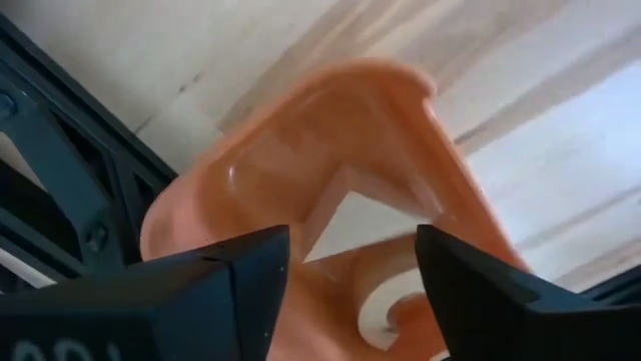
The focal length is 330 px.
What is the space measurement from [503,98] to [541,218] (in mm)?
78

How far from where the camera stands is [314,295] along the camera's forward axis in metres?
0.16

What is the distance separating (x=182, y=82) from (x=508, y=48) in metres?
0.14

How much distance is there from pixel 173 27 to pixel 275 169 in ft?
0.23

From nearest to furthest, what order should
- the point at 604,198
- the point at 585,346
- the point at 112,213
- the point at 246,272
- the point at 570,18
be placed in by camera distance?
the point at 585,346 → the point at 246,272 → the point at 112,213 → the point at 570,18 → the point at 604,198

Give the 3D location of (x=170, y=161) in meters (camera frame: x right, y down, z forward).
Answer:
(-0.071, -0.010, 0.150)

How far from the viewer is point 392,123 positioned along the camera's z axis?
137 millimetres

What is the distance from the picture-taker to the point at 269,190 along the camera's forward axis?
151 mm

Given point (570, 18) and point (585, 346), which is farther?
point (570, 18)

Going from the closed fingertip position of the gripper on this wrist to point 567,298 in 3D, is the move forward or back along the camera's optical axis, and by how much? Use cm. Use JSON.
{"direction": "back", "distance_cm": 4.9}

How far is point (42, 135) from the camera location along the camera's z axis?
0.369 ft

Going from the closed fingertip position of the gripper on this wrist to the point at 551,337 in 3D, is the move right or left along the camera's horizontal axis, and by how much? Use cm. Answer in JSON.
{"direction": "right", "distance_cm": 2.6}

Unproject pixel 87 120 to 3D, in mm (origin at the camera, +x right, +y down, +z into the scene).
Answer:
(-92, -25, 126)

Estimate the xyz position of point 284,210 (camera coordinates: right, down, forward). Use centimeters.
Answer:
(-1.9, 1.2, 15.6)

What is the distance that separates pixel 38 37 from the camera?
12.4 cm

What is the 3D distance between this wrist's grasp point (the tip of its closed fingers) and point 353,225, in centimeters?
2.3

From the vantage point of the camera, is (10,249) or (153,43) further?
(10,249)

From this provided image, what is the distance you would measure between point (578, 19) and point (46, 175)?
213mm

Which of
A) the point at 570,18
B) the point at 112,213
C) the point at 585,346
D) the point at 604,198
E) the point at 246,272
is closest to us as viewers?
the point at 585,346

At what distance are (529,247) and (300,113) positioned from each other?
0.16 m

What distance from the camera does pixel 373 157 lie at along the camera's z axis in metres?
0.14

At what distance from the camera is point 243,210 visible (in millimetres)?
150

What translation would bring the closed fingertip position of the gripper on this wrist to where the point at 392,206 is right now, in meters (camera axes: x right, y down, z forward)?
(0.017, -0.010, 0.020)

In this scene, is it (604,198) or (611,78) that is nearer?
(611,78)

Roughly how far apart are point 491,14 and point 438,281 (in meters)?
0.11

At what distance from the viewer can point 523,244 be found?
0.617 ft

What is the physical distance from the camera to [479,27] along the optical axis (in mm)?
131
